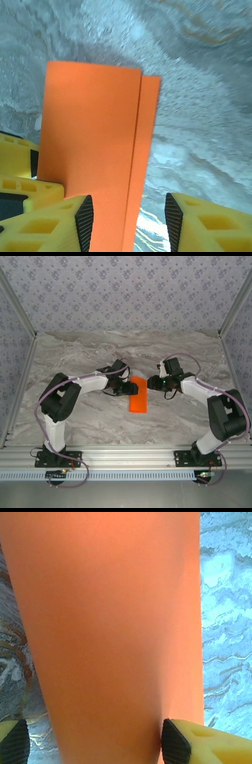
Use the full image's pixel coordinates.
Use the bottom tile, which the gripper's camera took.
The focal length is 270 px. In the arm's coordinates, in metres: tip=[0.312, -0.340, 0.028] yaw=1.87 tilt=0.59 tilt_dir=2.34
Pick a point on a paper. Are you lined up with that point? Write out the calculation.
Paper: at (101, 621)
Going straight down, the gripper lands at: (94, 733)
Offset right in the image ≈ -0.002 m
Offset up in the image ≈ 0.041 m
Image right, in the arm's axes = (cos(yaw), sin(yaw)) = (cos(1.87), sin(1.87)) = (-0.295, 0.956)
Image up, in the arm's axes = (-sin(yaw), cos(yaw)) = (-0.956, -0.295)
Move = offset right × image right + offset up × image up = -0.002 × (-0.295, 0.956) + 0.041 × (-0.956, -0.295) = (-0.039, -0.014) m
Goal = tip + move = (0.312, -0.340) + (-0.039, -0.014) = (0.273, -0.354) m
Distance to move = √((-0.039)² + (-0.014)²) = 0.041 m
Lined up (within 0.02 m)? 0.041 ≥ 0.02, so no
